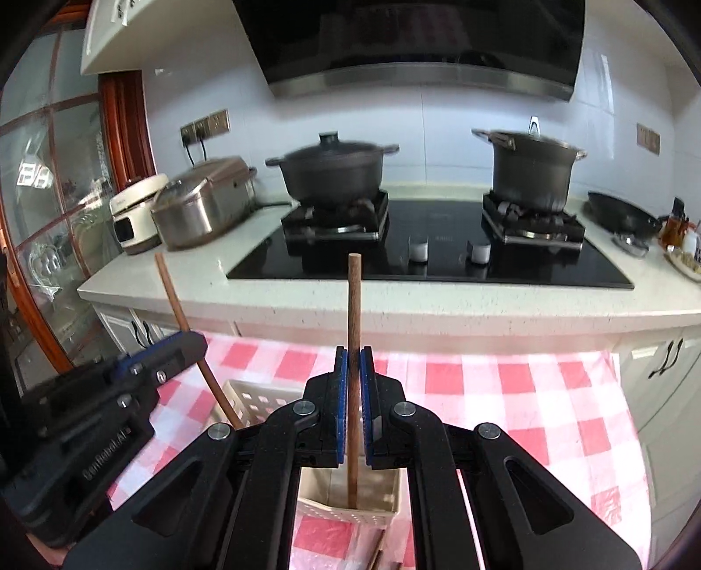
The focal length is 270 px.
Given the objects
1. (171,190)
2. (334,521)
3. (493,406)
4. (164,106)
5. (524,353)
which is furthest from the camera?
(164,106)

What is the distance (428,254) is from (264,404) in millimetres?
365

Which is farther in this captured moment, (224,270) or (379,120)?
(379,120)

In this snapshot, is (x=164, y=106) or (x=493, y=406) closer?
(x=493, y=406)

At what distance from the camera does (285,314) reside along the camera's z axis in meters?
0.391

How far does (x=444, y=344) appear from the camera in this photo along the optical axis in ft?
1.235

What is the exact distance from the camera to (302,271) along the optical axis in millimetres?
459

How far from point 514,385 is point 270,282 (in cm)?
42.0

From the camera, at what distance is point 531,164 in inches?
15.84

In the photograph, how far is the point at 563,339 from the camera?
32.4 cm

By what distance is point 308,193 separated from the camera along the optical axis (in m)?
0.538

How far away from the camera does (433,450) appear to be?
61 millimetres

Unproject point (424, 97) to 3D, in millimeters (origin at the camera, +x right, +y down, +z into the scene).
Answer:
(220, -582, 650)

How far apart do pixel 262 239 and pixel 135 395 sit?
1.947 feet

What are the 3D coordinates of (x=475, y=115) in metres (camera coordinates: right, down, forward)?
(0.378, -0.536, 0.644)

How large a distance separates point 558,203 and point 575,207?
426 mm

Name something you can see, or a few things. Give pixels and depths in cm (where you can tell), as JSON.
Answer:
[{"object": "range hood", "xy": [420, 42]}, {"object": "basket", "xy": [376, 495], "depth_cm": 21.5}, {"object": "rice cooker", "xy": [139, 218], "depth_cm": 67.2}, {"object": "black gas hob", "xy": [432, 239]}, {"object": "counter", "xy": [184, 280], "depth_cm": 50.1}]

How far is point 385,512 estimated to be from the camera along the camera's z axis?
140 mm
